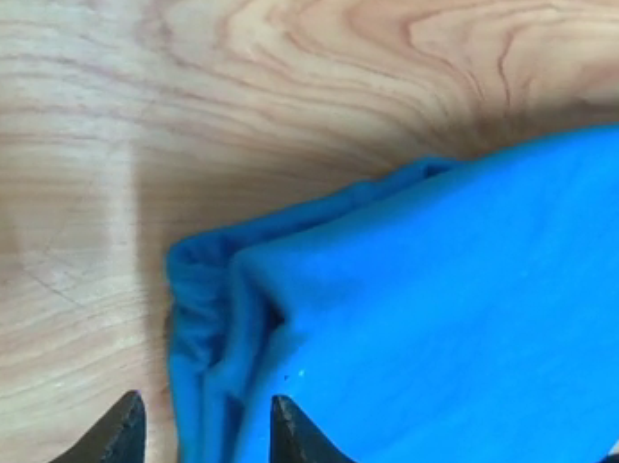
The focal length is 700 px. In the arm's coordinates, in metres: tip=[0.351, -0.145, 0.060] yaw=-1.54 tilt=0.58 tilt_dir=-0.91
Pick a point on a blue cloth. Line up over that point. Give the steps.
Blue cloth: pixel (383, 335)
Spot straight below the gripper: (118, 315)
Offset right in the picture ~ 0.067 m
Offset up in the picture ~ -0.009 m
Picture right, in the arm's axes = (cos(yaw), sin(yaw)) = (cos(-1.54), sin(-1.54)) = (0.031, -1.000)
Picture up, in the arm's axes = (-sin(yaw), cos(yaw)) = (1.000, 0.031)
Move = offset right * picture right + offset up * picture up = 0.067 * (0.031, -1.000) + (-0.009) * (1.000, 0.031) = (-0.007, -0.067) m
Target = tip + move = (0.351, -0.145) + (-0.007, -0.067) = (0.344, -0.212) m
Distance to move = sqrt((-0.007)**2 + (-0.067)**2) = 0.067 m
Lined up already (within 0.02 m)? 0.067 >= 0.02, so no
